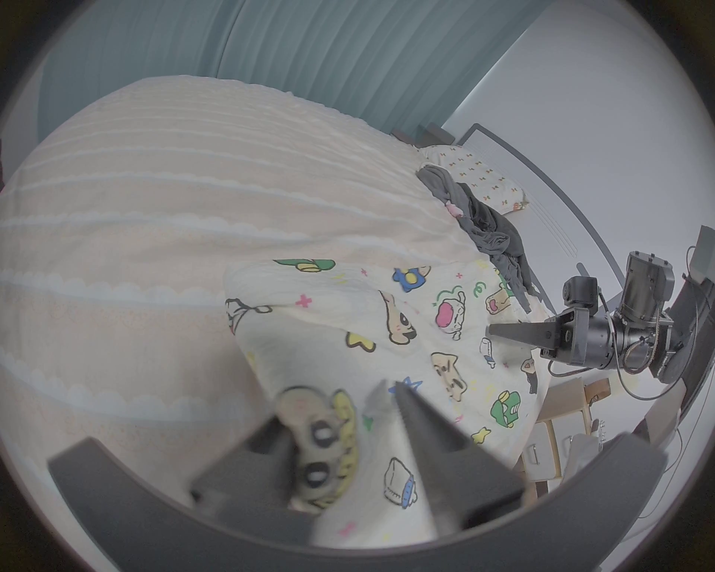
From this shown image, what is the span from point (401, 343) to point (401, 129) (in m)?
1.868

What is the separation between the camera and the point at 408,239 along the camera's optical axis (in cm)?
29.5

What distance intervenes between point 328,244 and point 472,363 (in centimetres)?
20.8

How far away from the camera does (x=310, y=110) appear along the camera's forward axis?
57.4 centimetres

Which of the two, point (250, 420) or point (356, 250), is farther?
point (356, 250)

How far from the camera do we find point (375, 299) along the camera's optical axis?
0.141 meters

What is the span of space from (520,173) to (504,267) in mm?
942

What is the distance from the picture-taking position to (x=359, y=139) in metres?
0.566

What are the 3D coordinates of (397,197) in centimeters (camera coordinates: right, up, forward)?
(8.6, 18.6, 37.7)

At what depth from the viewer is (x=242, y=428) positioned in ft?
0.282

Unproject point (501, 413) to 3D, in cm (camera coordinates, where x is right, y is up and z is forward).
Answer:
(16.1, -14.1, 15.7)

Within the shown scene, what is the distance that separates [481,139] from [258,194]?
161.2 centimetres

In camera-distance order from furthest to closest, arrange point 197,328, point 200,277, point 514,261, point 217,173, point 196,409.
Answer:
point 514,261, point 217,173, point 200,277, point 197,328, point 196,409

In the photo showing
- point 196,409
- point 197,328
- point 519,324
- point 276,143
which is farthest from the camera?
point 276,143

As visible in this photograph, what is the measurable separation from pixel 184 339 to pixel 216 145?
0.982 feet

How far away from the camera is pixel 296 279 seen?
0.110 metres

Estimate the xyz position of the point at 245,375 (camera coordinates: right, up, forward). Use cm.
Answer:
(-7.0, -5.6, 10.4)

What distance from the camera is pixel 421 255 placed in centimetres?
29.1

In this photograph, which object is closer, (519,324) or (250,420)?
(250,420)

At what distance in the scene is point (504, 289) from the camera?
0.618 feet

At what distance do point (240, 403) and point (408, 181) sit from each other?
596mm

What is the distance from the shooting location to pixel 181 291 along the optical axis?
0.359 ft
